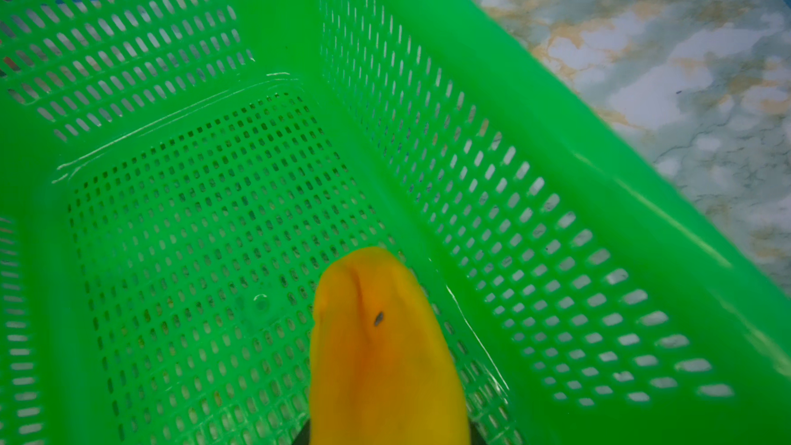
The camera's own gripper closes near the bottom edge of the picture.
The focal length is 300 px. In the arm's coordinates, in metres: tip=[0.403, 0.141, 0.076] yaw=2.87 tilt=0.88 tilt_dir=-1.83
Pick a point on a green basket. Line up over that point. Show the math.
Green basket: pixel (536, 139)
Going straight down, the gripper lands at: (381, 430)
Offset right in the picture ~ 0.050 m
Offset up in the picture ~ 0.078 m
Picture right, in the arm's axes = (cos(yaw), sin(yaw)) = (cos(2.87), sin(2.87)) = (-0.963, 0.268)
Picture up, in the arm's axes = (-sin(yaw), cos(yaw)) = (-0.268, -0.963)
Move = offset right * picture right + offset up * picture up = 0.050 * (-0.963, 0.268) + 0.078 * (-0.268, -0.963) = (-0.069, -0.062) m
Goal = tip + move = (0.403, 0.141) + (-0.069, -0.062) = (0.334, 0.079) m
Distance to move = sqrt((-0.069)**2 + (-0.062)**2) = 0.093 m
Lined up before the move (within 0.02 m)? 0.093 >= 0.02, so no
